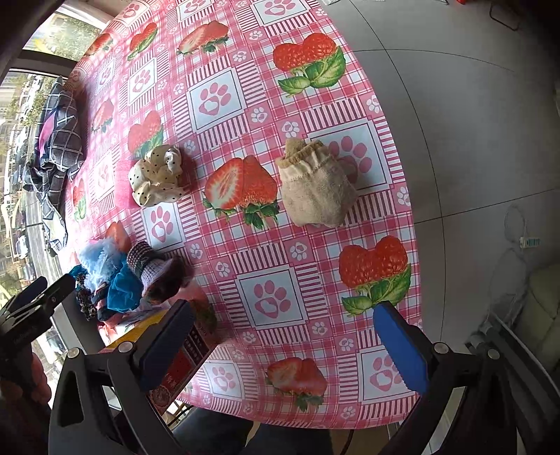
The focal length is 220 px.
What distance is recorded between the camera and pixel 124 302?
23.5 cm

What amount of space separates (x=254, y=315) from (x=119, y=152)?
33.0 centimetres

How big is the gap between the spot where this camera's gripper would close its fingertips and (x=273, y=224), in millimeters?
113

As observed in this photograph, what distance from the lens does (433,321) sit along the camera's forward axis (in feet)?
2.46

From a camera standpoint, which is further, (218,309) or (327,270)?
(218,309)

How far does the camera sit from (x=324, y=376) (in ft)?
0.78

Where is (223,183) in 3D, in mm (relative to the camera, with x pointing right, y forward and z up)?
(-67, 233, 64)

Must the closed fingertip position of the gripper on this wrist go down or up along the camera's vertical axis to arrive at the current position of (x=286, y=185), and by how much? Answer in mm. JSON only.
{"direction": "up", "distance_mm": 82}

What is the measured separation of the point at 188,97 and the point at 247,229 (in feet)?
0.64

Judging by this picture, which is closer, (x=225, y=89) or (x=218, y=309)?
(x=225, y=89)

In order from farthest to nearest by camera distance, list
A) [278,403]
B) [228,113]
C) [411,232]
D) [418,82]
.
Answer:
[418,82] > [278,403] > [228,113] > [411,232]

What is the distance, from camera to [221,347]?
0.916 ft

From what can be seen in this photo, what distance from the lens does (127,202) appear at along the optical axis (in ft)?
0.79

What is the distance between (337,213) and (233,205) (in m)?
0.12

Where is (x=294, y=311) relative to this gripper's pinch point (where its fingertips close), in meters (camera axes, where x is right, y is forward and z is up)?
(0.013, 0.114, -0.048)

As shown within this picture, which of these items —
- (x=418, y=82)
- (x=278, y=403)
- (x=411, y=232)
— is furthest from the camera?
(x=418, y=82)

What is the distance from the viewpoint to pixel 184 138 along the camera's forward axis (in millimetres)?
231

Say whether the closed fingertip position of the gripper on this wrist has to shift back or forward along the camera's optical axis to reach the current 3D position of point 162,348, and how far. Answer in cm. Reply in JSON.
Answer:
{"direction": "back", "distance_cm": 5.3}

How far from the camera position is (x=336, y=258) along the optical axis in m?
0.22

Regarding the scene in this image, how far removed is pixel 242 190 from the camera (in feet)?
0.75

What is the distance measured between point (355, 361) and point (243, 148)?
0.29 m

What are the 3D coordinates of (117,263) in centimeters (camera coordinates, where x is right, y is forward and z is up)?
(-24.8, 25.4, -3.6)

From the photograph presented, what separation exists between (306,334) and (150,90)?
0.42 m

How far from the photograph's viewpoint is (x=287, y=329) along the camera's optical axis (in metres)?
0.25

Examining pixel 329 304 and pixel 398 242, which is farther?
pixel 329 304

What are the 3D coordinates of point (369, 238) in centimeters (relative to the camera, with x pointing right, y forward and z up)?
(9.0, 21.0, 0.1)

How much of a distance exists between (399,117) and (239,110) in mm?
726
